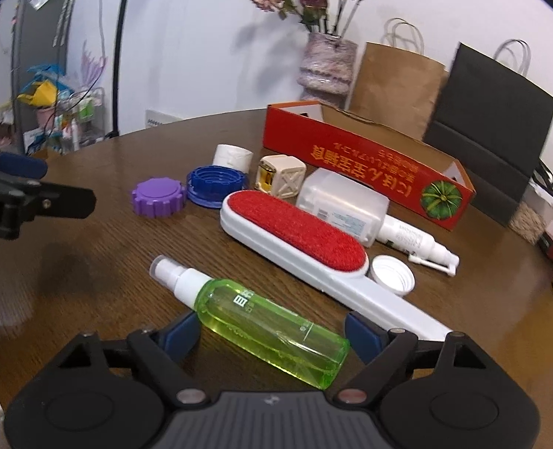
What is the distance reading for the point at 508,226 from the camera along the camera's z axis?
450mm

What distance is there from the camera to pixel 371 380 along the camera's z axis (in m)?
0.059

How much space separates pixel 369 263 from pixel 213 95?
2.988 feet

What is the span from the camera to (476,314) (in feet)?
0.683

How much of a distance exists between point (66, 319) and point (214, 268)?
116 millimetres

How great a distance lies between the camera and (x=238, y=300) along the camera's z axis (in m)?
0.142

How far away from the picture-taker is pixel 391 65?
1.723 feet

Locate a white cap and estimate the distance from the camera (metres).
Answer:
[392, 274], 0.207 metres

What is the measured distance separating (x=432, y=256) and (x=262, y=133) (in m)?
0.377

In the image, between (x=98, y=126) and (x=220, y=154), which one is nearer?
(x=220, y=154)

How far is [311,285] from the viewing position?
193 millimetres

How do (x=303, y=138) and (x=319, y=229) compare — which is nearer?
(x=319, y=229)

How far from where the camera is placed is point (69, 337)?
0.123 m

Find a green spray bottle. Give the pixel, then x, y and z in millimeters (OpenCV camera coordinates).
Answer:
[268, 322], at (-4, 50, 134)

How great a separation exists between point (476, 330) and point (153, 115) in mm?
1380

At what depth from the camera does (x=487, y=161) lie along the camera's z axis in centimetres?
43.5

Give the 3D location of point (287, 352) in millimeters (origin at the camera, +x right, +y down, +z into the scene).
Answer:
(6, 64, 127)

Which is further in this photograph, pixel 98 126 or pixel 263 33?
pixel 98 126

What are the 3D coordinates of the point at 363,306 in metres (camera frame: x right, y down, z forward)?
(0.060, 0.055, 0.175)
